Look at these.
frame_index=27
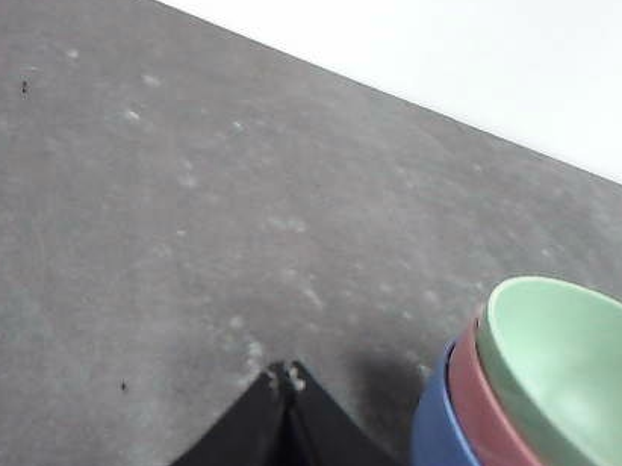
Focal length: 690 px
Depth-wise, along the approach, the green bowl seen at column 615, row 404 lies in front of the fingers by 8 in.
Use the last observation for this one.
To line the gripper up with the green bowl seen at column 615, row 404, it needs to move 7 in right.
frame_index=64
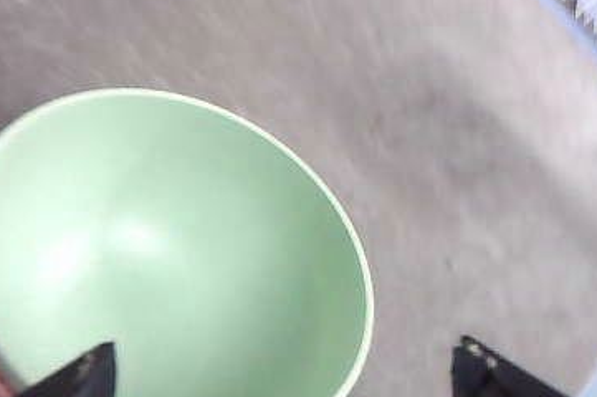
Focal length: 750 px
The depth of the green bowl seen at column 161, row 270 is 14 in.
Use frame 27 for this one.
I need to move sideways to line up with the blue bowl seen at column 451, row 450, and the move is 3 in right.
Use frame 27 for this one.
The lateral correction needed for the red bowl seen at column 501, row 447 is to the right.
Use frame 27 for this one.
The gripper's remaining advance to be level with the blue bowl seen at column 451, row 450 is 5 in.
